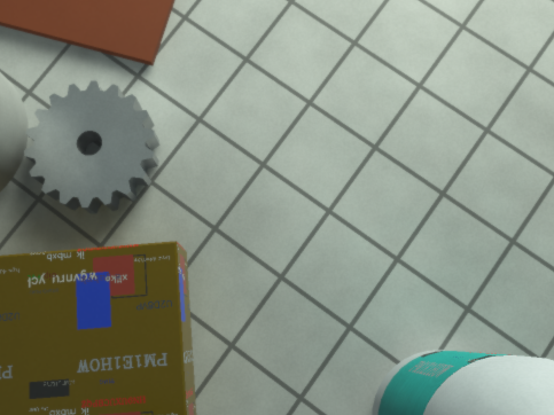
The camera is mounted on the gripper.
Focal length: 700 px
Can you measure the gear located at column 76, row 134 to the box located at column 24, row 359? 0.092 meters
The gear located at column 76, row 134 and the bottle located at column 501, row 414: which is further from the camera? The gear
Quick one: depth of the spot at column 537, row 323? 0.287 meters
